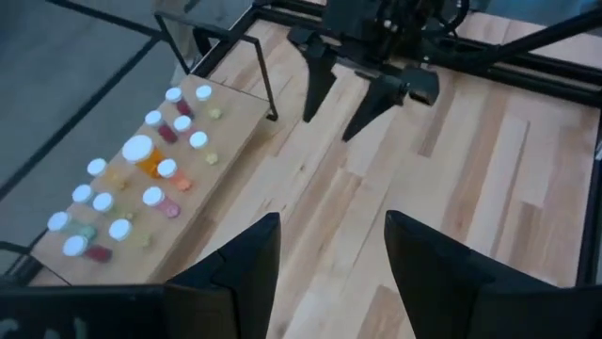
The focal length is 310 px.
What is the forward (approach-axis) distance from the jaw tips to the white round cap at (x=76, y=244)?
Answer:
~23.7 cm
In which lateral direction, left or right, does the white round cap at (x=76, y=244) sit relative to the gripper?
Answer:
left
